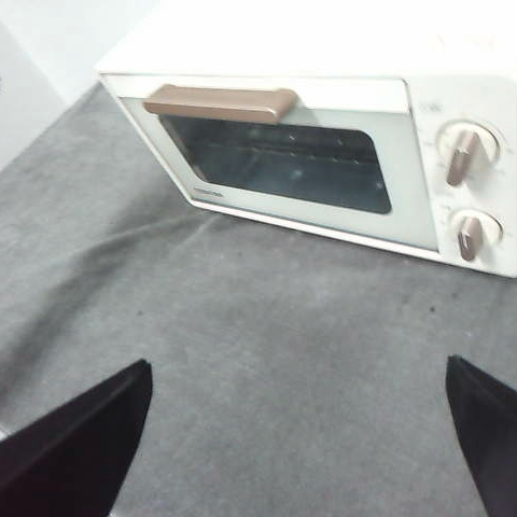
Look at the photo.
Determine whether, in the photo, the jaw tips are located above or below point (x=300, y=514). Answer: above
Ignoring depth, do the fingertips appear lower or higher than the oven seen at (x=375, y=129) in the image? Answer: lower
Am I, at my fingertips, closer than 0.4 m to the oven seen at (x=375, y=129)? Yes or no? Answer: yes
